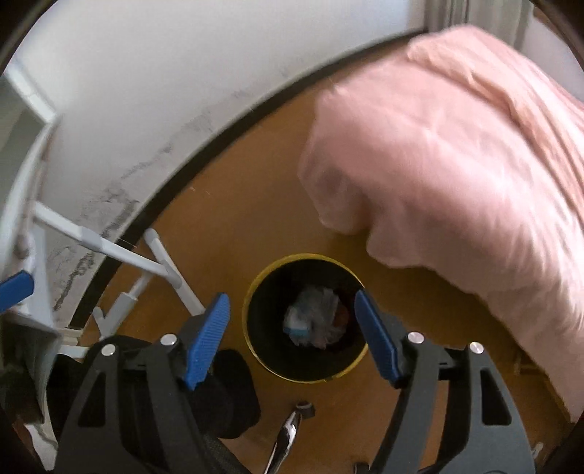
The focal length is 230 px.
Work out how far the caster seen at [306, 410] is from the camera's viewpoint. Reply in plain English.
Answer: The camera is separated from the caster seen at [306, 410] by 0.471 m.
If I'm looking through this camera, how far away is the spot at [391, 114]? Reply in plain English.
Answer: Measured from the camera, the spot at [391, 114] is 0.284 m away.
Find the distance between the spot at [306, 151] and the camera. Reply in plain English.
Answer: The spot at [306, 151] is at a depth of 0.368 m.
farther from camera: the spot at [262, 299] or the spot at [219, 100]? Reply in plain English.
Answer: Between the spot at [262, 299] and the spot at [219, 100], the greater distance from the camera belongs to the spot at [219, 100].
